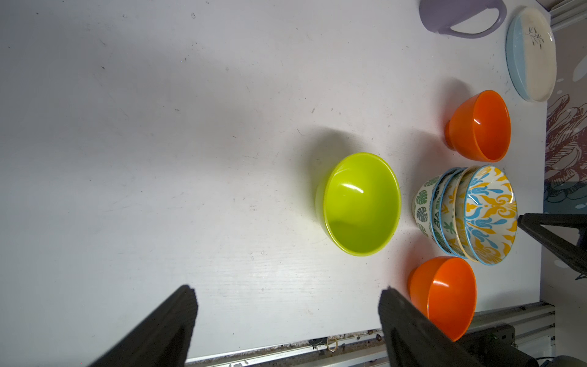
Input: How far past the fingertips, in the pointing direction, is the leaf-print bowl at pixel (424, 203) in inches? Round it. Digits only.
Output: 7
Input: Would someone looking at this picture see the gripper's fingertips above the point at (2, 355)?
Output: yes
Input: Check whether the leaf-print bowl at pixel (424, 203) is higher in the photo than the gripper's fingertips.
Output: yes
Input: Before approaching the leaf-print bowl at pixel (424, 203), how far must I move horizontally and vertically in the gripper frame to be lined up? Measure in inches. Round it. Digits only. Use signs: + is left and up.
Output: -8, -3
